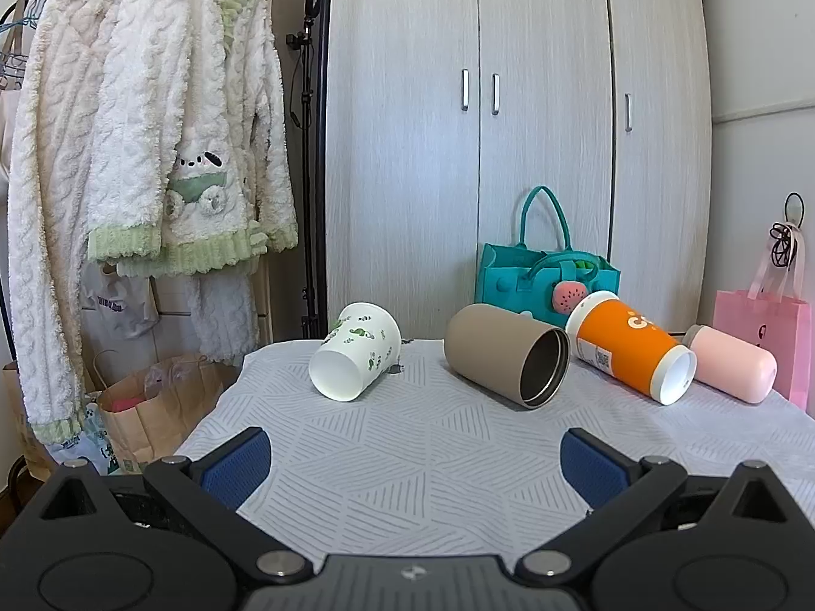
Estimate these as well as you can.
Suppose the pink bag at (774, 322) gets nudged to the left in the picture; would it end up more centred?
yes

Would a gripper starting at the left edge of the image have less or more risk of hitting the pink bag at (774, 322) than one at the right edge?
less

